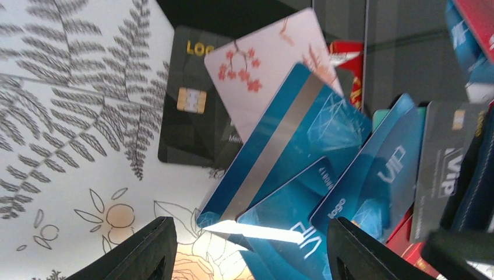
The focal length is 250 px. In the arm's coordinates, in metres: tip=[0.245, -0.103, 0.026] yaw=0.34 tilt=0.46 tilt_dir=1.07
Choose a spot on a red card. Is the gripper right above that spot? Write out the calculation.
Red card: at (482, 14)
Where the gripper would land: (237, 210)
Offset right in the picture ≈ 0.149 m
Offset up in the picture ≈ 0.097 m
Picture right, in the arm's axes = (cos(yaw), sin(yaw)) = (cos(0.34), sin(0.34)) = (0.943, 0.333)
Picture up, in the arm's axes = (-sin(yaw), cos(yaw)) = (-0.333, 0.943)
Move = offset right · picture right + offset up · picture up = 0.149 · (0.943, 0.333) + 0.097 · (-0.333, 0.943) = (0.108, 0.141) m
Target = tip + move = (0.245, -0.103) + (0.108, 0.141) = (0.353, 0.038) m
Length of the move = √(0.108² + 0.141²) = 0.178 m
Lined up (within 0.02 m)? 0.178 ≥ 0.02, so no
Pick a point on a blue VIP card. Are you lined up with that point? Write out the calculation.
Blue VIP card: at (369, 198)
Where the gripper would land: (237, 210)
Offset right in the picture ≈ 0.073 m
Offset up in the picture ≈ -0.004 m
Picture right, in the arm's axes = (cos(yaw), sin(yaw)) = (cos(0.34), sin(0.34)) = (0.943, 0.333)
Picture up, in the arm's axes = (-sin(yaw), cos(yaw)) = (-0.333, 0.943)
Move = offset right · picture right + offset up · picture up = 0.073 · (0.943, 0.333) + (-0.004) · (-0.333, 0.943) = (0.070, 0.021) m
Target = tip + move = (0.245, -0.103) + (0.070, 0.021) = (0.315, -0.082) m
Length of the move = √(0.070² + 0.021²) = 0.073 m
Lined up (within 0.02 m)? 0.073 ≥ 0.02, so no
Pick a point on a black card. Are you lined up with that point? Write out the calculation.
Black card: at (200, 139)
Where the gripper would land: (237, 210)
Offset right in the picture ≈ -0.015 m
Offset up in the picture ≈ 0.033 m
Picture right, in the arm's axes = (cos(yaw), sin(yaw)) = (cos(0.34), sin(0.34)) = (0.943, 0.333)
Picture up, in the arm's axes = (-sin(yaw), cos(yaw)) = (-0.333, 0.943)
Move = offset right · picture right + offset up · picture up = -0.015 · (0.943, 0.333) + 0.033 · (-0.333, 0.943) = (-0.025, 0.026) m
Target = tip + move = (0.245, -0.103) + (-0.025, 0.026) = (0.220, -0.077) m
Length of the move = √((-0.025)² + 0.026²) = 0.036 m
Lined up (within 0.02 m)? 0.036 ≥ 0.02, so no
